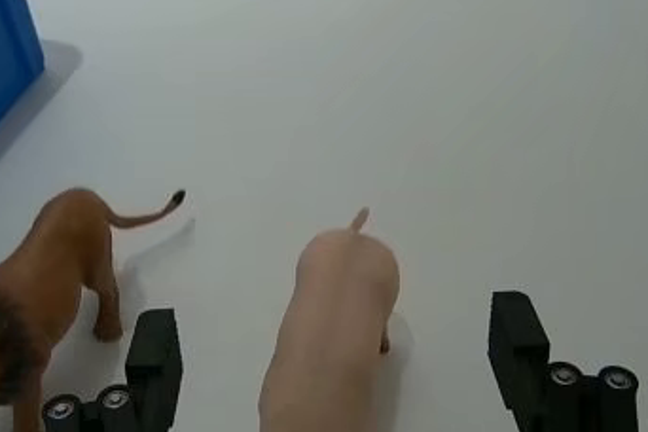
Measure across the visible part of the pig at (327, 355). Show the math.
Actual span ≈ 2.9 cm
Edges: (277, 335), (377, 376)
Span in pixels = √((377 - 277)² + (376 - 335)²) = 108 px
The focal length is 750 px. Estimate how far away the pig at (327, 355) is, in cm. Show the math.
Depth = focal length × actual span / span in pixels = 750 × 2.9 / 108 = 20.1 cm
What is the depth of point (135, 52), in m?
0.37
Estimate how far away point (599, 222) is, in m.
0.28
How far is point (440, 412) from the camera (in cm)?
22.4
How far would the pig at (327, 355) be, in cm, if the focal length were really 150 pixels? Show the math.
Depth = focal length × actual span / span in pixels = 150 × 2.9 / 108 = 4.0 cm
